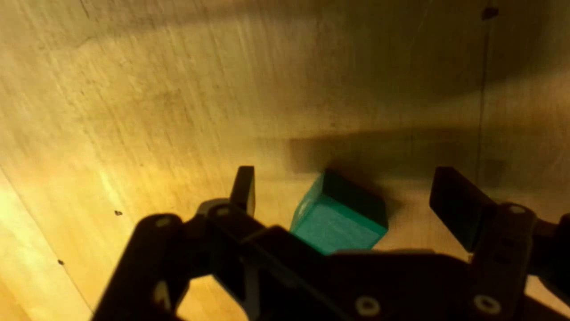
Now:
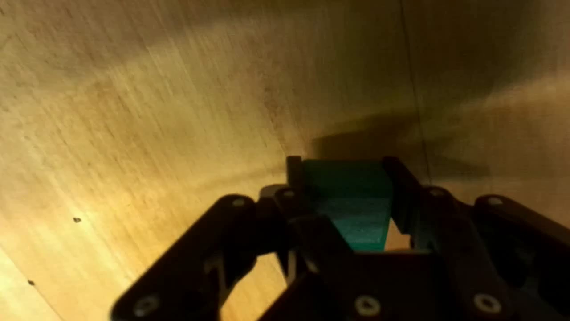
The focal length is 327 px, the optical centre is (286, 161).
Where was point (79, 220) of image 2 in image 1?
[120, 213]
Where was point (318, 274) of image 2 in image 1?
on the gripper
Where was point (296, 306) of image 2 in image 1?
on the gripper
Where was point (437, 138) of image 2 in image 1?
moved
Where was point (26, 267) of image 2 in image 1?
[58, 247]
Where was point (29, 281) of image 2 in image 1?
[59, 261]
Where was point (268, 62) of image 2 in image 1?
[339, 101]
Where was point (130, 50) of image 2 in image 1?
[206, 68]
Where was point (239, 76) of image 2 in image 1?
[308, 109]
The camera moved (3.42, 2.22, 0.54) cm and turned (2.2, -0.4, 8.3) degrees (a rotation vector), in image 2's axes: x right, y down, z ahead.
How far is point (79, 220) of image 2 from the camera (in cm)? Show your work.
In image 1: (120, 213)
Lens distortion: small
Corrected for the turn = (120, 213) rotated by (-2.2, 0.4, -8.3) degrees = (132, 249)
Disparity in x = 132 - 79 = 53 px
Pixels from centre = 132 - 286 = -154 px
Depth = (focal length * move right - pixels from centre * move ahead) / disparity = (327 * 3.42 - (-154) * 0.54) / 53 = (1118.34 - (-83.16)) / 53 = 1201.5 / 53 = 22.7 cm
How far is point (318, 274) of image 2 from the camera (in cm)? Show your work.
In image 1: it moves with the camera, so can't triangulate
Estimated depth ≈ 7.9 cm
